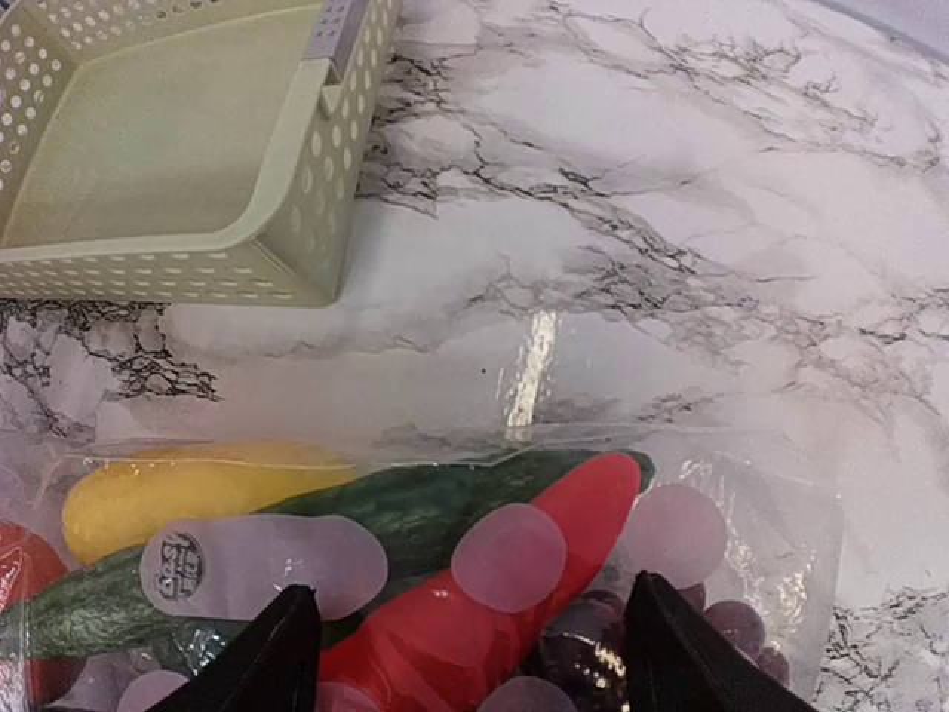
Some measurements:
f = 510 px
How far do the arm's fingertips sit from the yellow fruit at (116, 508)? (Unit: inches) Looks like 4.9 inches.
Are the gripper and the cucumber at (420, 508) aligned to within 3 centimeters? yes
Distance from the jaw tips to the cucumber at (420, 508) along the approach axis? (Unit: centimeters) The cucumber at (420, 508): 3.0 centimeters.
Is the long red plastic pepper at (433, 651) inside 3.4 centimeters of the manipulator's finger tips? yes
